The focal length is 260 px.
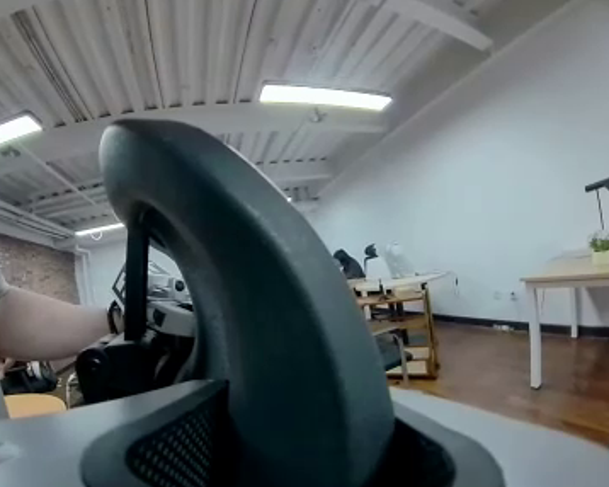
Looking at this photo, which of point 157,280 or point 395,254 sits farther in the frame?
point 395,254

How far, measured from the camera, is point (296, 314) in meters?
0.06

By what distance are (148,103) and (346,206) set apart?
3.36 m

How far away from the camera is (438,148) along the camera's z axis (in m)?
2.64

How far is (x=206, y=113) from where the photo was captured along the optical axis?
234.5cm

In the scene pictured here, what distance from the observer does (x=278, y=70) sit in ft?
7.08

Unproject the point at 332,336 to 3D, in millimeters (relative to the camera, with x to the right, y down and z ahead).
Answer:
(7, 24, 63)

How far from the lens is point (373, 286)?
2081 millimetres

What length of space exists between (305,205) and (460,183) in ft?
10.74

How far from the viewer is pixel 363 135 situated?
3.62m

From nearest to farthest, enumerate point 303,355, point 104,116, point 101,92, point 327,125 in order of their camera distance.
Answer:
point 303,355 < point 101,92 < point 104,116 < point 327,125

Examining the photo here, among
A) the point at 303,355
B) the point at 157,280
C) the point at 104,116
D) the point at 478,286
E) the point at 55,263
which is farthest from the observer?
the point at 55,263

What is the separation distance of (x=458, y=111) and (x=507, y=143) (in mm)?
639

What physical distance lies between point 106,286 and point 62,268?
0.89 metres

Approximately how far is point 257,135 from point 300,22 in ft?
5.62

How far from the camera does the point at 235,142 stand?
10.705ft

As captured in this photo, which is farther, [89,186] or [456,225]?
[89,186]

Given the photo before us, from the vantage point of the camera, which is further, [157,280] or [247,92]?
[247,92]

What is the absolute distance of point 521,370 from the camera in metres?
1.40

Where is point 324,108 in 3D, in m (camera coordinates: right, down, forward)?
(0.230, -1.555, 2.792)

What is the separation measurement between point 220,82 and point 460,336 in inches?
134.43

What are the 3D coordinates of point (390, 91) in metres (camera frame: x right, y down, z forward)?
(1.028, -1.825, 2.790)

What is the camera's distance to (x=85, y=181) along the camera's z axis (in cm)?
288.7
